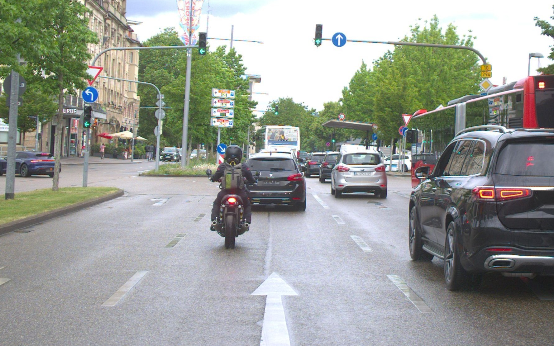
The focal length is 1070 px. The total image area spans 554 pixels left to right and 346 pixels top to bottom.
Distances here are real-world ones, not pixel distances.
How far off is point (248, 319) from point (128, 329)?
121 cm

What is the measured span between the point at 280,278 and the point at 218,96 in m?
52.4

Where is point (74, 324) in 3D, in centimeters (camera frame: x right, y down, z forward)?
(-178, 133, 939)

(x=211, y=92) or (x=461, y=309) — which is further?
(x=211, y=92)

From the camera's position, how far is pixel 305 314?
1027cm

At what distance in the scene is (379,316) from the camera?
33.0 feet

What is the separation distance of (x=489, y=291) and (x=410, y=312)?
1.23 m

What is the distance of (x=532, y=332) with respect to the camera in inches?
367

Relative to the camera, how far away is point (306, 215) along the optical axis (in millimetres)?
25595

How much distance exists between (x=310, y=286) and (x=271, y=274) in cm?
121

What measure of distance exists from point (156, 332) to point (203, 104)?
5577 centimetres

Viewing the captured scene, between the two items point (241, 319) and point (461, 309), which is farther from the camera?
point (461, 309)

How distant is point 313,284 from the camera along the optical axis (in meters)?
12.3

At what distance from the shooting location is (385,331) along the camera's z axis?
931 centimetres

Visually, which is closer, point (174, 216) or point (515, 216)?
point (515, 216)

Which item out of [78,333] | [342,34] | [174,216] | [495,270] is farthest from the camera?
[342,34]

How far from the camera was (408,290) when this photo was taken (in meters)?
12.0

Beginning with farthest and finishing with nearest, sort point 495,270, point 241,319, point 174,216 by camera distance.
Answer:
point 174,216 > point 495,270 > point 241,319

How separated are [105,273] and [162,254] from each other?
242 centimetres

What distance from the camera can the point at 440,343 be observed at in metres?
8.80

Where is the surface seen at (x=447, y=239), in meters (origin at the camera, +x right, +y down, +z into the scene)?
(2.04, 0.79, 12.78)

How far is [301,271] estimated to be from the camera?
13.7 meters

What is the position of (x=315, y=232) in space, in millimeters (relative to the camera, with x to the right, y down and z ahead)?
(733, 1124, 20375)
